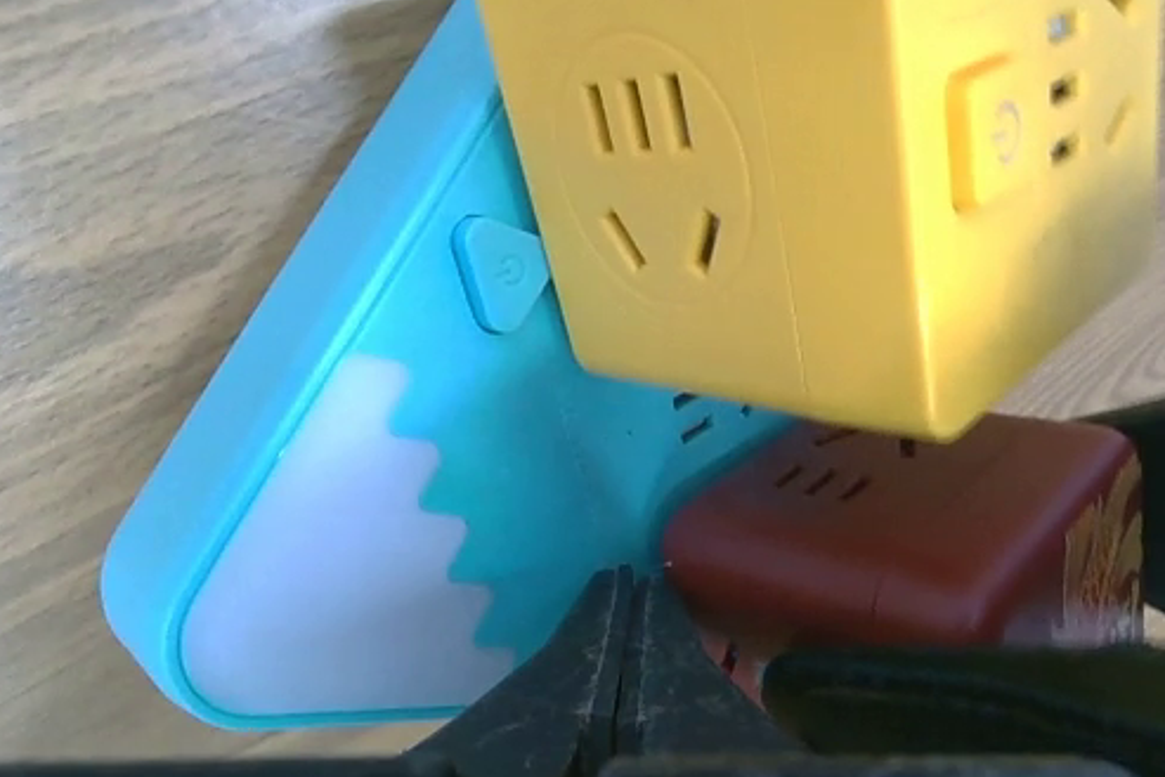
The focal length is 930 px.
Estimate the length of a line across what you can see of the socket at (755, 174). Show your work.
True span ≈ 7.9 cm
Opposite edges: (525, 174), (1154, 174)
Span in pixels = 1154 - 525 = 629 px
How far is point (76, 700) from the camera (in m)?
0.153
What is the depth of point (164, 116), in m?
0.134
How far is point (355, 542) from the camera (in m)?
0.117
